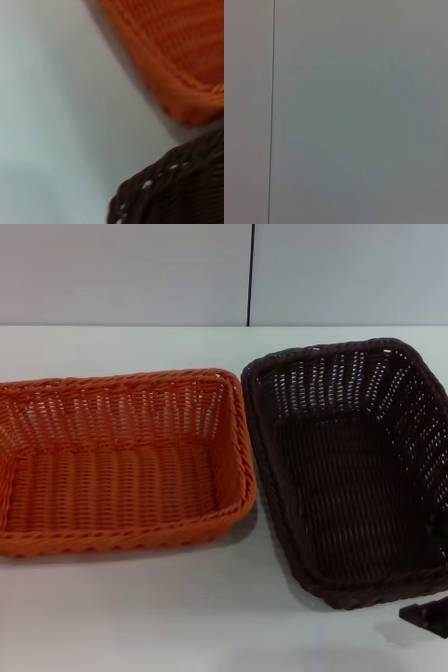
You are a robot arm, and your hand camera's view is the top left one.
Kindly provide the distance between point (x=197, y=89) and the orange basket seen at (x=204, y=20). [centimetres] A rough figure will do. 16 centimetres
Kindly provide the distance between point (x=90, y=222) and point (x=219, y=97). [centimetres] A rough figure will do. 13 centimetres
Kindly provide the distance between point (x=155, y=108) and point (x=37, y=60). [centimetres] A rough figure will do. 11 centimetres
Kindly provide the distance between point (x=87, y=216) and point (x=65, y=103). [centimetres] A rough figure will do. 10 centimetres
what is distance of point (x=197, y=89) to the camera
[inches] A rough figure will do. 11 inches
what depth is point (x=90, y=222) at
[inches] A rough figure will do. 13 inches
